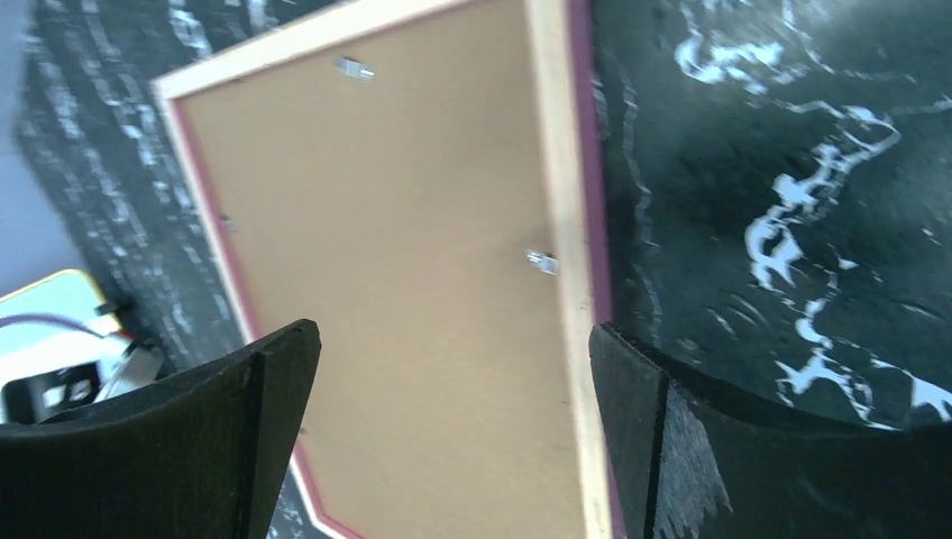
### Test item: indicate whether the brown backing board near (x=378, y=179) is located left or right of the gripper.
Left, judging by the image.

### If the end effector travels 30 cm straight along where it's pointed, does it stop short of the brown backing board near (x=378, y=179)? Write 1 for yes and 0 for no.
0

